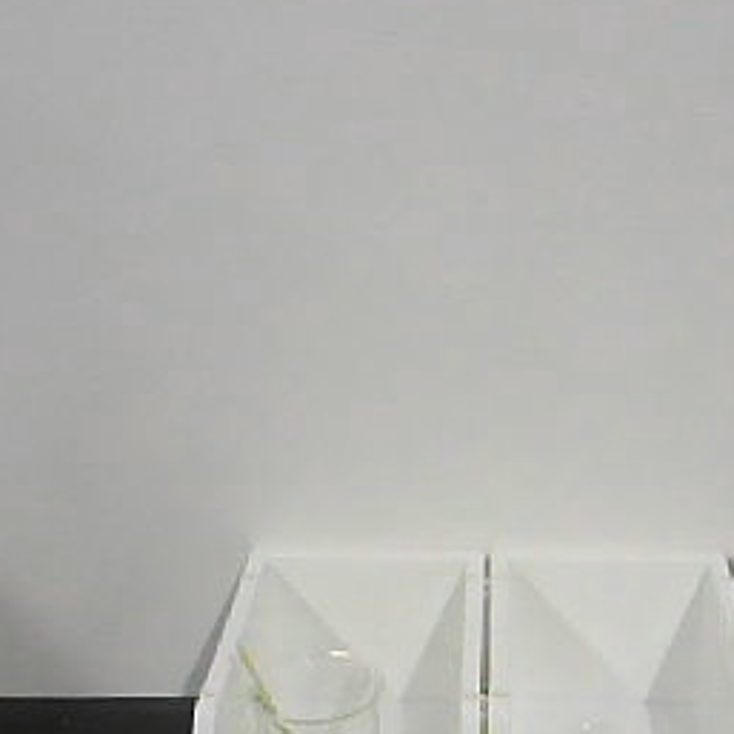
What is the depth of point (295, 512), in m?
0.91
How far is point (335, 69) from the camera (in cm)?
79.6
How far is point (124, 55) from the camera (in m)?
0.80
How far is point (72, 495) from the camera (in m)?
0.91
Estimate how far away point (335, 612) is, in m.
0.93
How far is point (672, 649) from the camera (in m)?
0.93
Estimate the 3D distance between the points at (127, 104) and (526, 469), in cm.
32.4
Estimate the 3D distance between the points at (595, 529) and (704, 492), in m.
0.07
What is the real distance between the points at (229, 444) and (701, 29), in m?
0.38
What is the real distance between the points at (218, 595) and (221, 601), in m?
0.004
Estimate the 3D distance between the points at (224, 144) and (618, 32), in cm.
23.4
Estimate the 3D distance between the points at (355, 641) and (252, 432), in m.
0.16
